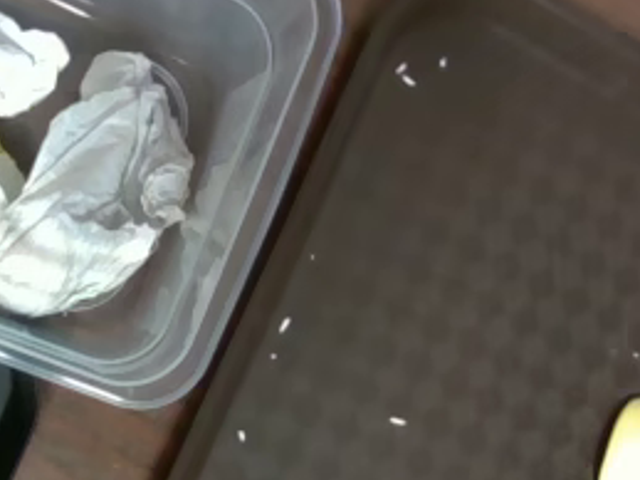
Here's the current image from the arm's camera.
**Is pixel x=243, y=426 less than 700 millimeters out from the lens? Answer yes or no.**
yes

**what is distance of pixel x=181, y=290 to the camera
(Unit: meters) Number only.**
0.226

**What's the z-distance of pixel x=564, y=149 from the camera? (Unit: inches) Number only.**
14.3

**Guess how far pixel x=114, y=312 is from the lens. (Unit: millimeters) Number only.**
293

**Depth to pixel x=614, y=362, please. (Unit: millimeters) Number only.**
368

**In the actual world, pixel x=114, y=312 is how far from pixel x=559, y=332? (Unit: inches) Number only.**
7.4

